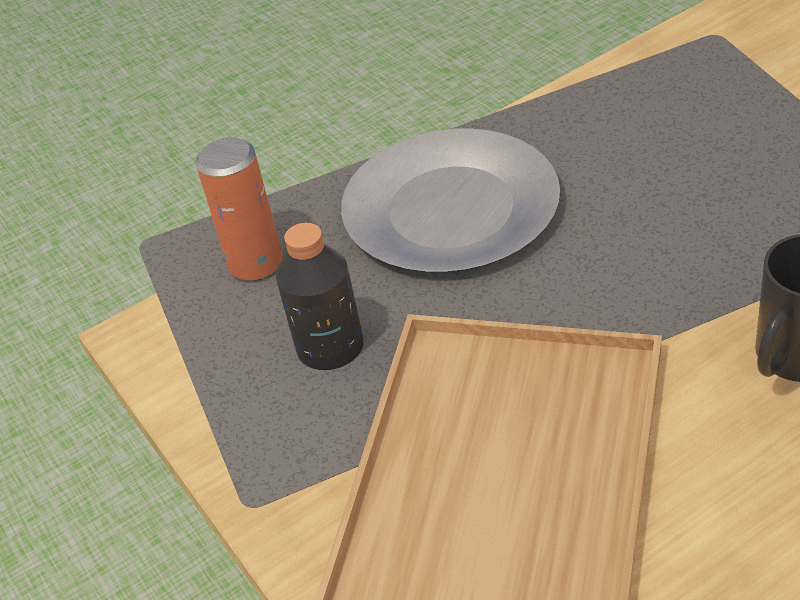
The can at [239, 208] sits 1089 millimeters from the camera.
From the surface at [436, 339] to the bottle at [318, 300] it is 122 millimeters.
The plate at [450, 199] sits 1196 millimeters from the camera.
Judging by eye, the mug at [780, 311] is 931 millimeters from the camera.
Judging by eye, the bottle at [318, 300] is 1004 millimeters from the camera.
Comparing the surface at [546, 343] and the surface at [354, 147], the smaller distance from the camera belongs to the surface at [546, 343].
Measured from the camera, the surface at [7, 568] sits behind the surface at [436, 339] by 663 millimeters.
Between the surface at [321, 256] and the can at [239, 208], the distance is 129 millimeters.
